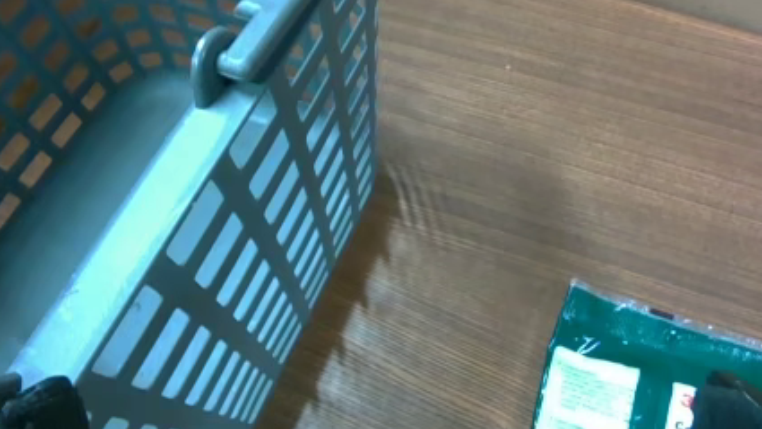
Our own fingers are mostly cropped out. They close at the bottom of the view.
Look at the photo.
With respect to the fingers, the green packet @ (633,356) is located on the right.
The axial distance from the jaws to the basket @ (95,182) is 0.325 meters.
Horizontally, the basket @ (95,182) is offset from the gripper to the left.
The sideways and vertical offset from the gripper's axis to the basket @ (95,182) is 0.222 meters to the left and 0.105 meters down.
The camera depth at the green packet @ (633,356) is 0.359 meters.
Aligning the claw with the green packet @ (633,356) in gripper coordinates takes 0.150 meters to the right and 0.171 meters down.
